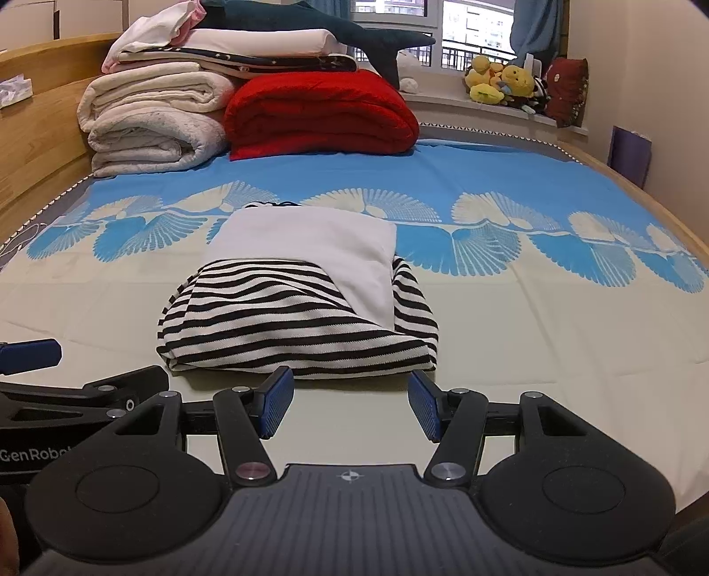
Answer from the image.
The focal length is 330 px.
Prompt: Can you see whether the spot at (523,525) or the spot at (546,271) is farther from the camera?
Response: spot at (546,271)

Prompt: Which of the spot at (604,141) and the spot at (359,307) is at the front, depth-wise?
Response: spot at (359,307)

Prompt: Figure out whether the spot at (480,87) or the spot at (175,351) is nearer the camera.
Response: spot at (175,351)

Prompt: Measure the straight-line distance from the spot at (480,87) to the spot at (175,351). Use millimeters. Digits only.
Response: 1538

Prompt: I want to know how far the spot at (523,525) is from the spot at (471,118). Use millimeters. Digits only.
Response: 1547

